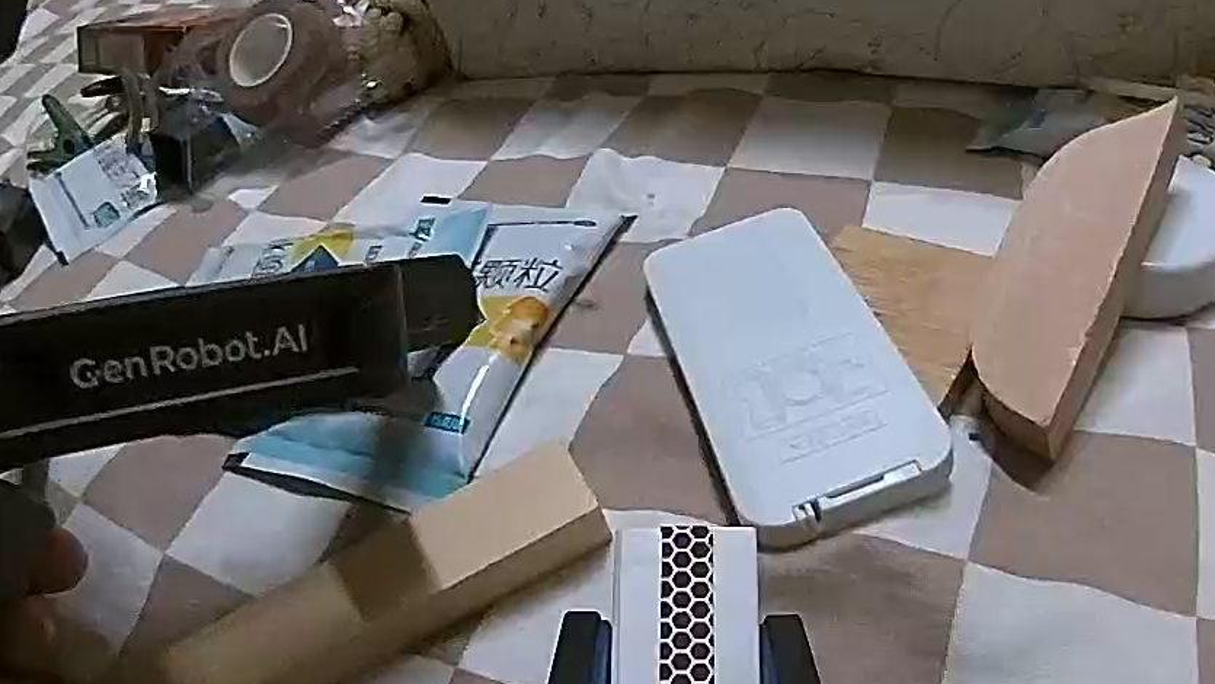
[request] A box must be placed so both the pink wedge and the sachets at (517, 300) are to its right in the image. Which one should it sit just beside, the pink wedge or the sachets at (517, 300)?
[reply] the sachets
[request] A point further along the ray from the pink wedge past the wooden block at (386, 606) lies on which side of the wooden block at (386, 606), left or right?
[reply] left
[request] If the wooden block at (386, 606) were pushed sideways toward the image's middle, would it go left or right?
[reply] right
